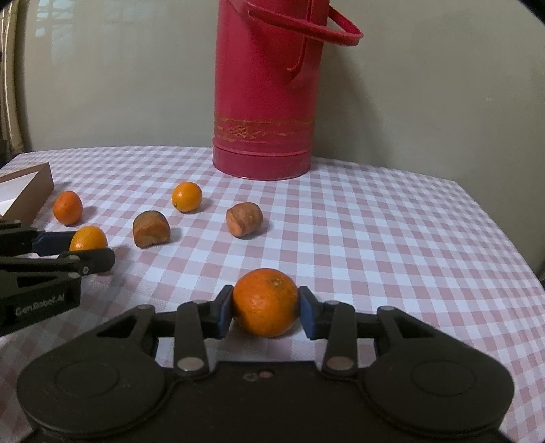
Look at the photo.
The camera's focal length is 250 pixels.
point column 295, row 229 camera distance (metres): 0.25
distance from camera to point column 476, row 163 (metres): 0.40
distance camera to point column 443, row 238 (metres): 0.25
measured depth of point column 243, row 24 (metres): 0.22
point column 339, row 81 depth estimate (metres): 0.37
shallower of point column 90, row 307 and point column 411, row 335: point column 411, row 335
